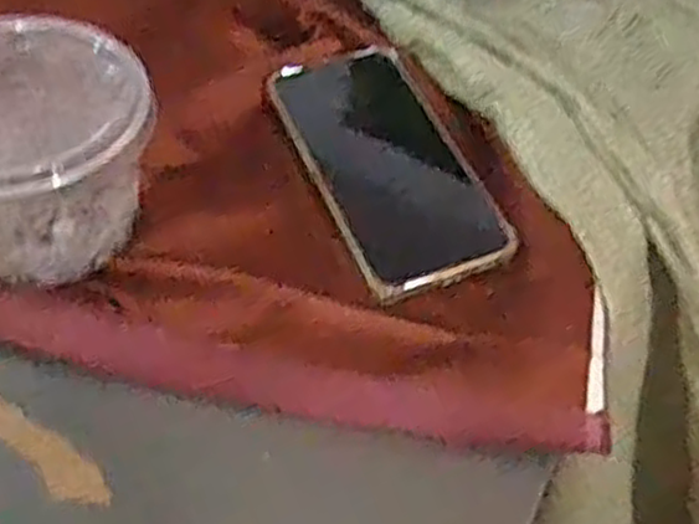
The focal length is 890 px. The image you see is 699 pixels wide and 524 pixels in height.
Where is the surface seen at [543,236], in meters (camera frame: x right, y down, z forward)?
(0.095, -0.012, 0.432)

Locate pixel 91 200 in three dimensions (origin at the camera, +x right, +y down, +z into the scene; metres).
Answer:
(-0.118, -0.028, 0.413)

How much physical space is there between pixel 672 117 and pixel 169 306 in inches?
11.83

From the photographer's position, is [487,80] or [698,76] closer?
[487,80]

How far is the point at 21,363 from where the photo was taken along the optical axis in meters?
0.394

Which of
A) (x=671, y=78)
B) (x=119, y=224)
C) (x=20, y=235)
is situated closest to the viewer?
(x=20, y=235)

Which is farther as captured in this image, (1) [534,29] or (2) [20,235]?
(1) [534,29]

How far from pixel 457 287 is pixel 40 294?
192 mm

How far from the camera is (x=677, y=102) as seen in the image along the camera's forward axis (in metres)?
0.515

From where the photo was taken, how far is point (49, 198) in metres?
0.396

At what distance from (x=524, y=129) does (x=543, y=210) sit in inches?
1.83

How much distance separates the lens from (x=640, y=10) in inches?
22.22

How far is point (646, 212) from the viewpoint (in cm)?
45.4

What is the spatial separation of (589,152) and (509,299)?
10.4 centimetres

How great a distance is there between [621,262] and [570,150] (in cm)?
6.4

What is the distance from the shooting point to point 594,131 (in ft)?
1.545

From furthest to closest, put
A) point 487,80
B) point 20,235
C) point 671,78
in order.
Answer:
point 671,78 > point 487,80 > point 20,235

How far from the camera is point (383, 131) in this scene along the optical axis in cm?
48.0

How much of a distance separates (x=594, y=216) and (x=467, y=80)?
0.343ft

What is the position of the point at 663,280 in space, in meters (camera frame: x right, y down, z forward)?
(0.166, 0.010, 0.466)

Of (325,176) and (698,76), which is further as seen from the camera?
(698,76)

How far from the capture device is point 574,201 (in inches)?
17.17

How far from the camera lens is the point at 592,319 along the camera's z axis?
1.346ft
